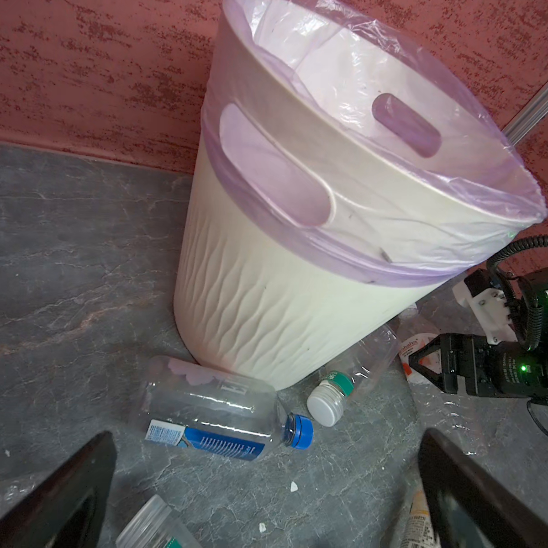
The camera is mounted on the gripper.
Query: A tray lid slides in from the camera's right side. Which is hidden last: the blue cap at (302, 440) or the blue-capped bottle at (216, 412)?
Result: The blue-capped bottle
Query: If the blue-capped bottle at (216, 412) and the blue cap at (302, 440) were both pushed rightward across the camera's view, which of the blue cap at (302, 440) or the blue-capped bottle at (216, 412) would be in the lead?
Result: The blue cap
